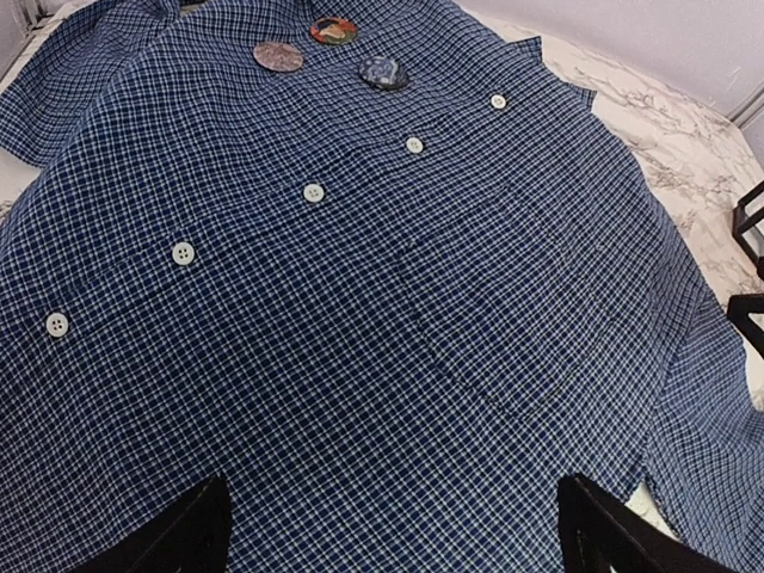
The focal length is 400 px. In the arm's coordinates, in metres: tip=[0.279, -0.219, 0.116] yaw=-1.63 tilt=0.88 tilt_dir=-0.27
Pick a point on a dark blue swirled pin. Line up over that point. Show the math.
Dark blue swirled pin: pixel (383, 72)
Where the gripper would land: (343, 485)
Offset right in the picture ≈ 0.018 m
Offset up in the picture ≈ 0.305 m
Picture right, in the arm's axes = (cos(yaw), sin(yaw)) = (cos(-1.63), sin(-1.63)) = (-0.059, -0.998)
Picture up, in the arm's axes = (-sin(yaw), cos(yaw)) = (0.998, -0.059)
Move = offset right * picture right + offset up * picture up = 0.018 * (-0.059, -0.998) + 0.305 * (0.998, -0.059) = (0.303, -0.036) m
Target = tip + move = (0.279, -0.219) + (0.303, -0.036) = (0.582, -0.255) m
Distance to move = sqrt(0.303^2 + (-0.036)^2) = 0.305 m
Lined up to begin with (within 0.02 m)? 0.305 >= 0.02, so no
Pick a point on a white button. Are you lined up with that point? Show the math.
White button: pixel (56, 322)
Where the gripper would land: (343, 485)
Offset right in the picture ≈ -0.160 m
Offset up in the picture ≈ 0.065 m
Picture right, in the arm's axes = (cos(yaw), sin(yaw)) = (cos(-1.63), sin(-1.63)) = (-0.059, -0.998)
Picture up, in the arm's axes = (-sin(yaw), cos(yaw)) = (0.998, -0.059)
Move = offset right * picture right + offset up * picture up = -0.160 * (-0.059, -0.998) + 0.065 * (0.998, -0.059) = (0.074, 0.156) m
Target = tip + move = (0.279, -0.219) + (0.074, 0.156) = (0.353, -0.063) m
Distance to move = sqrt(0.074^2 + 0.156^2) = 0.173 m
Lined up (within 0.02 m)? 0.173 >= 0.02, so no
